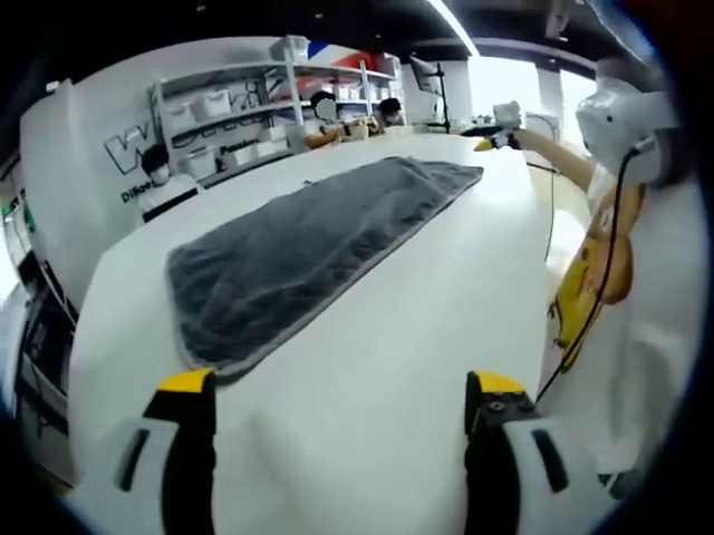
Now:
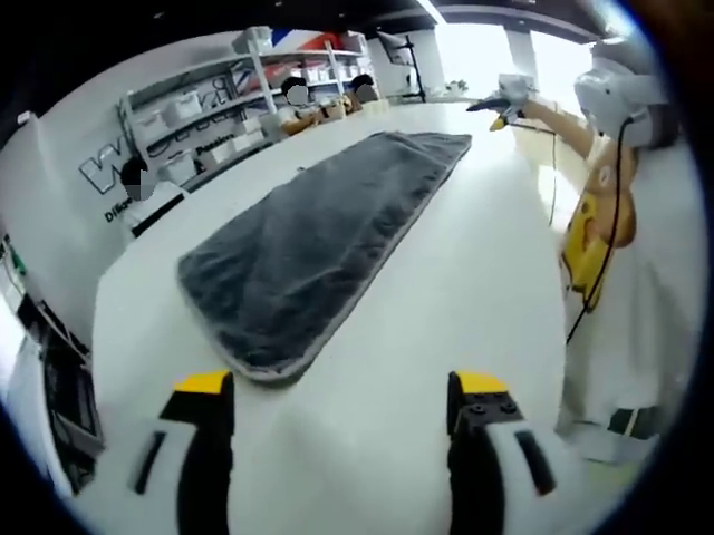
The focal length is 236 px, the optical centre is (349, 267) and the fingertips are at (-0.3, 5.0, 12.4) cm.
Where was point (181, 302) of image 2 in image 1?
[164, 290]
